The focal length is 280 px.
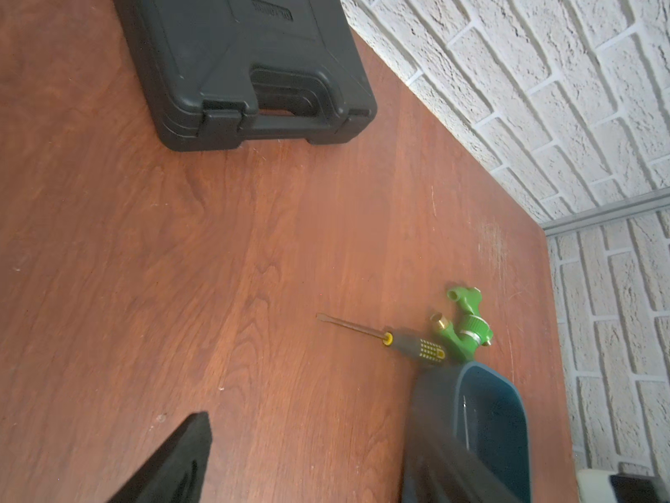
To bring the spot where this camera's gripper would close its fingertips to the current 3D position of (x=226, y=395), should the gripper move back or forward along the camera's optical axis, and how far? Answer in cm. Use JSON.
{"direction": "forward", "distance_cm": 13.0}

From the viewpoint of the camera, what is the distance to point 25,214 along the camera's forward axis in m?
0.17

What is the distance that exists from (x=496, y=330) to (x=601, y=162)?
0.42 meters

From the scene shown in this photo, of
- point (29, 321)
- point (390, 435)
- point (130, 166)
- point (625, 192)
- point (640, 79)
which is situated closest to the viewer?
point (29, 321)

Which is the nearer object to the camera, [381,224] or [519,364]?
[381,224]

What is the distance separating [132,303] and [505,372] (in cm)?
56.1

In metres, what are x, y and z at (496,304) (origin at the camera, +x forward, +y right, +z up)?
(0.547, 0.296, -0.093)

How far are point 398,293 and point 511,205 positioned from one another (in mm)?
503

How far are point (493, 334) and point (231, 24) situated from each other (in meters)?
0.56

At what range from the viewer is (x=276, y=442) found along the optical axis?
241 millimetres

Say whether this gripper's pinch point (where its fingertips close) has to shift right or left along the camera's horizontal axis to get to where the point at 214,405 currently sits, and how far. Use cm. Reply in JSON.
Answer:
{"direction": "left", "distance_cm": 8.9}

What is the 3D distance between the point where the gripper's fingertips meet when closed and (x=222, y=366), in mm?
163

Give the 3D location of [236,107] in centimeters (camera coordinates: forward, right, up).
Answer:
(22.4, -8.0, 10.9)

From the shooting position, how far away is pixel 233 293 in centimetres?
24.6

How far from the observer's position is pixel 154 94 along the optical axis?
0.21m

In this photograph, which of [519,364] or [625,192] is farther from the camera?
[625,192]

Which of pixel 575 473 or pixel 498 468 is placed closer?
pixel 498 468

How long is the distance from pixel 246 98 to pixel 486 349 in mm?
492

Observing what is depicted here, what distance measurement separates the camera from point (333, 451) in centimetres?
27.3

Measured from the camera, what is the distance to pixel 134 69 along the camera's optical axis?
0.23 meters

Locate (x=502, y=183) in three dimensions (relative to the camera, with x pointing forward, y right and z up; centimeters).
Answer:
(72.3, 40.1, 15.3)

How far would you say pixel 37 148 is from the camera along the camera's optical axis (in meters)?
0.18

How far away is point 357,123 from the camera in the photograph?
32.7 cm

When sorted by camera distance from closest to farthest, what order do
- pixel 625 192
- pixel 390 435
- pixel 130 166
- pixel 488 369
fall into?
pixel 130 166
pixel 390 435
pixel 488 369
pixel 625 192

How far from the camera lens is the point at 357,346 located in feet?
1.05

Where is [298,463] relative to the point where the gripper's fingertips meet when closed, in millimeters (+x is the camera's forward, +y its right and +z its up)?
(155, -26, -127)

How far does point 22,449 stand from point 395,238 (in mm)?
394
